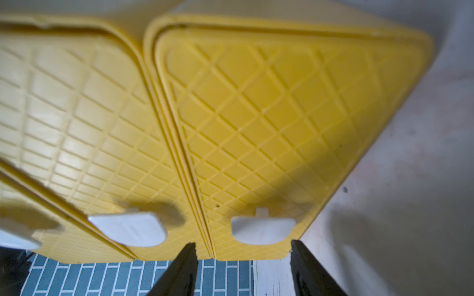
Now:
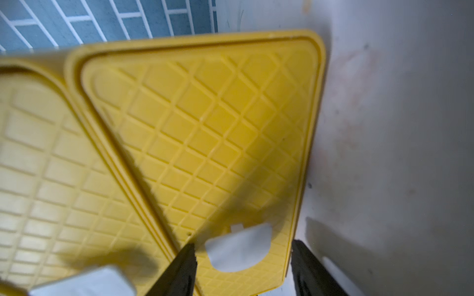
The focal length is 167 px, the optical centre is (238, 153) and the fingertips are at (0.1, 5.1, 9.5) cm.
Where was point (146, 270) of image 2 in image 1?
[175, 220]
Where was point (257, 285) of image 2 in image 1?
[262, 254]
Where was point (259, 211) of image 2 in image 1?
[287, 202]
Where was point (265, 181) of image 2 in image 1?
[304, 178]
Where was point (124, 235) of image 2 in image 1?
[165, 192]
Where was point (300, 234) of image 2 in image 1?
[317, 225]
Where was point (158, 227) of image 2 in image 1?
[194, 193]
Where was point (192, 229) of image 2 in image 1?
[221, 202]
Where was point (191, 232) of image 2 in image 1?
[219, 204]
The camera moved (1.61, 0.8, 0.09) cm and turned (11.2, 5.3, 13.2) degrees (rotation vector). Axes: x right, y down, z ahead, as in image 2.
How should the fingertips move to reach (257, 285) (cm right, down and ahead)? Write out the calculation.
In image 1: (262, 254)
Lens distortion: small, but non-square pixels can throw off triangulation
Estimated depth ≈ 13.3 cm
Right of the camera ≈ 1.5 cm
Down from the camera ≈ 9.8 cm
Offset = (right, down, depth) − fingertips = (1.5, 9.8, 13.3) − (0.1, 5.1, 9.5) = (1.4, 4.7, 3.8) cm
Between the fingers? no
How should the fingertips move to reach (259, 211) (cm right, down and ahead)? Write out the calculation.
In image 1: (287, 202)
Lens distortion: small
With the camera's turn undone = (287, 202) rotated by (-11.2, -5.3, -13.2) degrees = (288, 226)
Parallax in x = 288 − 259 = 29 px
Pixels from centre = 288 − 238 = 50 px
Depth = (focal length × move right − pixels from centre × move ahead) / parallax = (167 × 1.61 − 50 × 0.09) / 29 = (268.87 − 4.5) / 29 = 264.37 / 29 = 9.1 cm
Right of the camera ≈ 1.1 cm
Down from the camera ≈ 3.0 cm
Offset = (right, down, depth) − fingertips = (1.1, 3.0, 9.1) − (0.1, 5.1, 9.5) = (1.0, -2.1, -0.4) cm
Between the fingers? no
